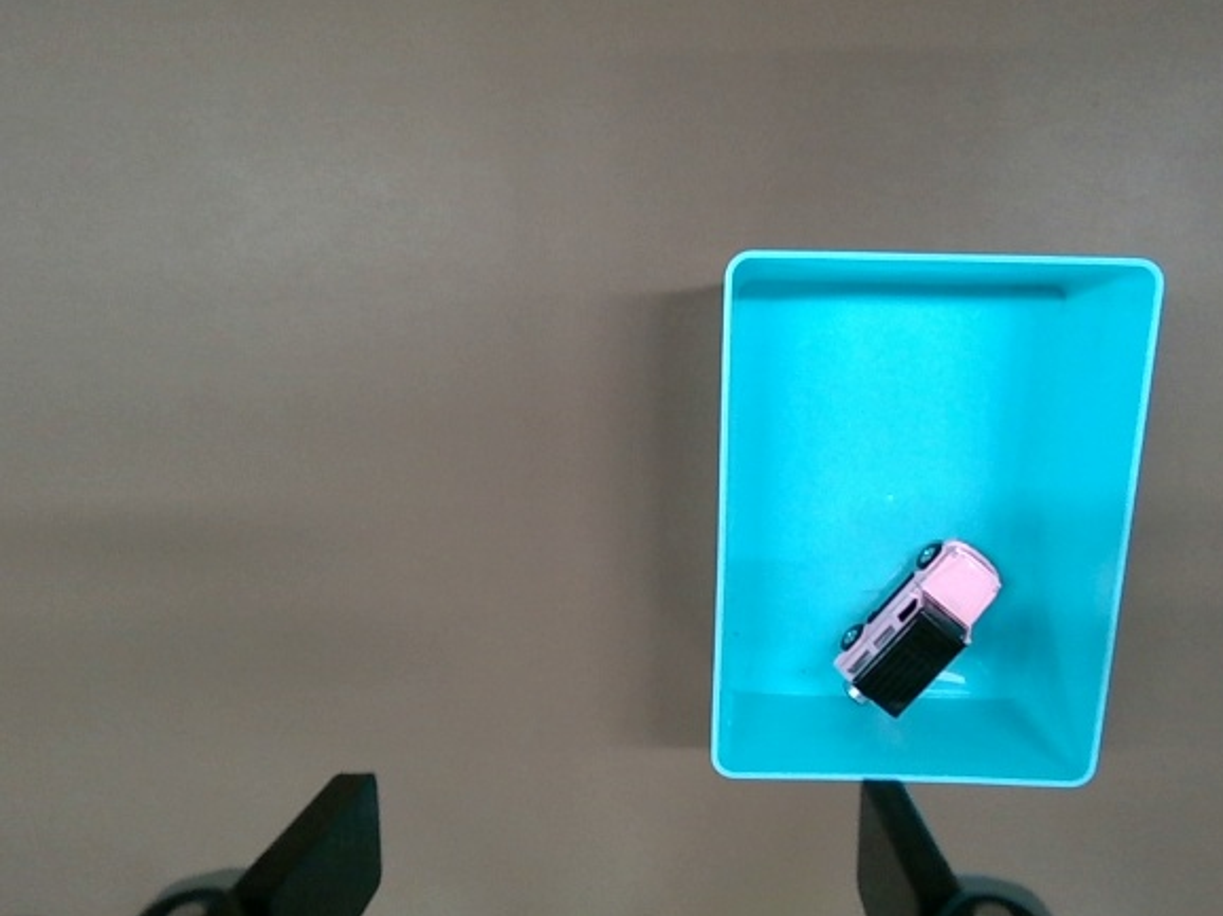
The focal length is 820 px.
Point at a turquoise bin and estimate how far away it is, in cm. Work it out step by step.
Location: (919, 398)
Edge pixels: (720, 511), (1128, 524)
Size in the image = √((1128 - 720)² + (524 - 511)²) = 408 px
True size ≈ 25.3 cm
Depth = focal length × true size / size in the image = 820 × 25.3 / 408 = 50.8 cm
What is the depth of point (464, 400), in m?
0.568
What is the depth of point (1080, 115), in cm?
51.8
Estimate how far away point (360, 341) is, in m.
0.562
